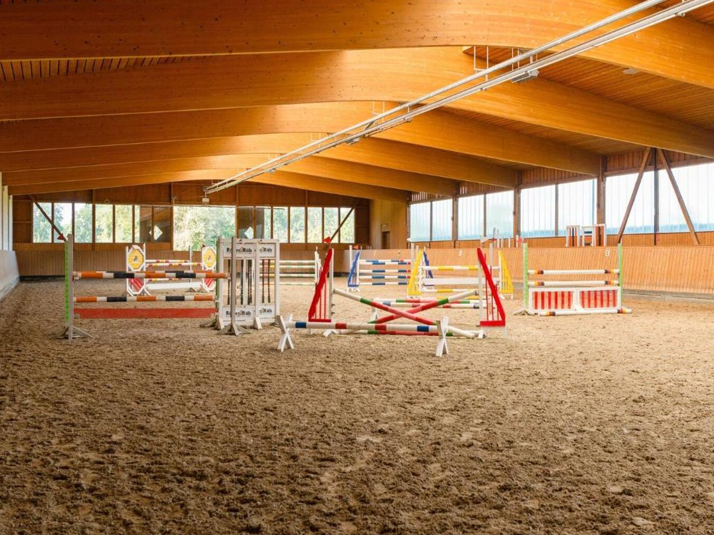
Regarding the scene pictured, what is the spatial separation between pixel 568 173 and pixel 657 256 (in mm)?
7575

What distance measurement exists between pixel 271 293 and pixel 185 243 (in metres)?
19.8

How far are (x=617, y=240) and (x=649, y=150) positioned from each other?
129 inches

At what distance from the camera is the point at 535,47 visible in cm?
1223

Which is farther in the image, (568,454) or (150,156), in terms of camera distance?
(150,156)

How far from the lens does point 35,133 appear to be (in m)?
19.0

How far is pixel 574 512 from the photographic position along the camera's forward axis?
3.27m

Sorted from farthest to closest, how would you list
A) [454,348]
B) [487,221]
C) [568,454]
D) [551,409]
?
[487,221], [454,348], [551,409], [568,454]

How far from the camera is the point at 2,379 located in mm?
6904

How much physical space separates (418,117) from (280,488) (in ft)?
62.3

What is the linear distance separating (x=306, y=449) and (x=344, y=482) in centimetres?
67

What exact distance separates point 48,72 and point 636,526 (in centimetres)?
1446

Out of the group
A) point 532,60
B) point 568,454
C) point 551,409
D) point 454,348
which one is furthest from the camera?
point 532,60

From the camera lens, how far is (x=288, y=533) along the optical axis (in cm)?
310

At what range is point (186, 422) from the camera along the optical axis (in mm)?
5132

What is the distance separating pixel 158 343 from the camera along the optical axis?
9764 millimetres

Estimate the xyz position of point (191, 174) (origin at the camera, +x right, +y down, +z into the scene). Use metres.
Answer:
(-6.97, -3.94, 32.77)

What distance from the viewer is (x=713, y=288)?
18.0 meters

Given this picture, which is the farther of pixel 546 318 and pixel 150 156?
pixel 150 156

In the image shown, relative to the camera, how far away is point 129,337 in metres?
10.5

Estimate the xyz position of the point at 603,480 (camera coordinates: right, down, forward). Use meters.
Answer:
(1.20, 1.03, 3.71)

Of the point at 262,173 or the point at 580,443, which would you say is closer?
the point at 580,443

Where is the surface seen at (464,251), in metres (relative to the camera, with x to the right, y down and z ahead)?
(3.86, -0.57, 27.52)
